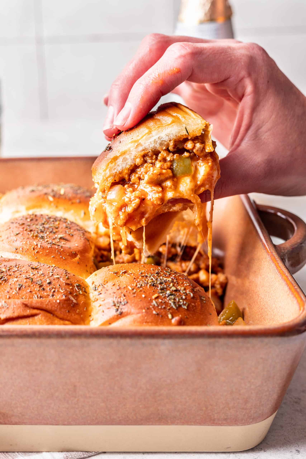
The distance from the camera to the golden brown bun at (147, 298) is 336 mm.
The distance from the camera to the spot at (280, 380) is 306 mm.
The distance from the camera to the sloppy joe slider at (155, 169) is 355 mm.
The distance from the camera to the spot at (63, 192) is 475 mm.
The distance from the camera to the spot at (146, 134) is 356 mm.
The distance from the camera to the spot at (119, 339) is 291 mm.
